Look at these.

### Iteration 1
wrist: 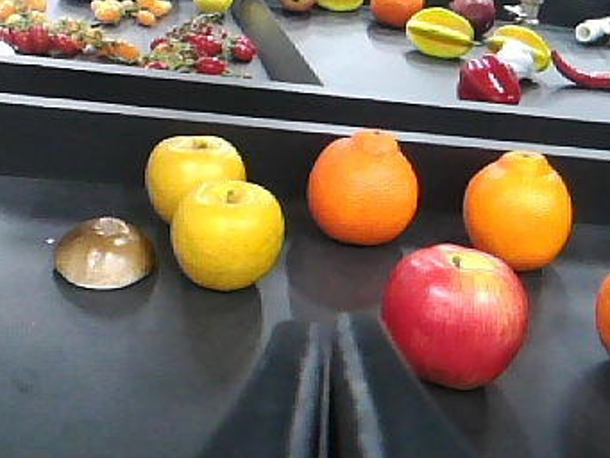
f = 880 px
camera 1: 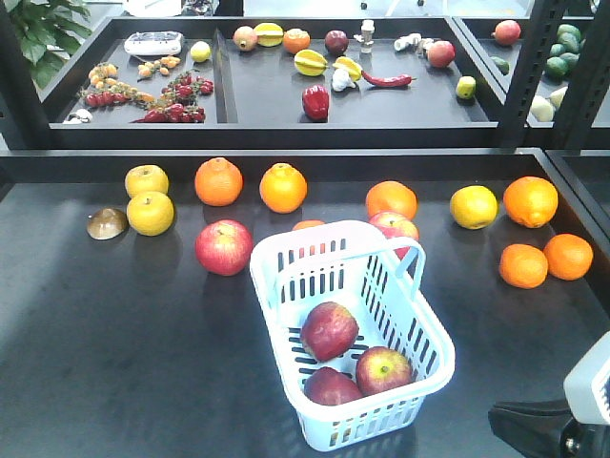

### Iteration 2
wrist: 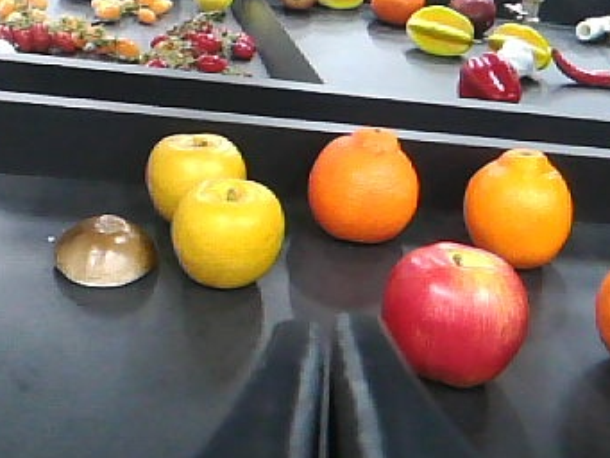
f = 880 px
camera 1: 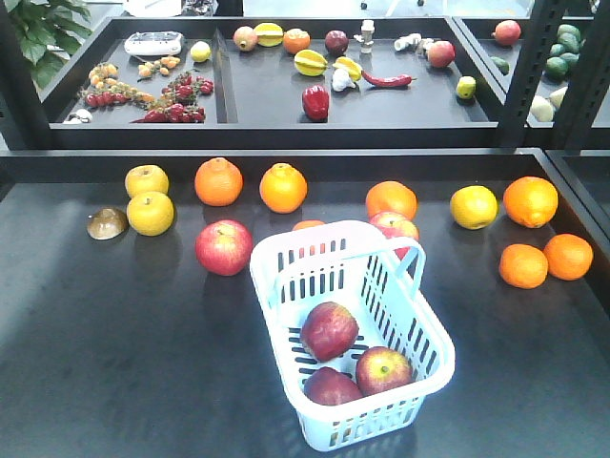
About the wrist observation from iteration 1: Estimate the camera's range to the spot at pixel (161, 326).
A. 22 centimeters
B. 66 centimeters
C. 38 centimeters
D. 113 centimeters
B
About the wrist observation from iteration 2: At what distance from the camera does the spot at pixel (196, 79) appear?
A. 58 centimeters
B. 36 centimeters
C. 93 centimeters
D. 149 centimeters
C
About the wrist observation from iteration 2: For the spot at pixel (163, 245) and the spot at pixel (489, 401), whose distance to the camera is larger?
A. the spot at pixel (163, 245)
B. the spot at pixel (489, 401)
A
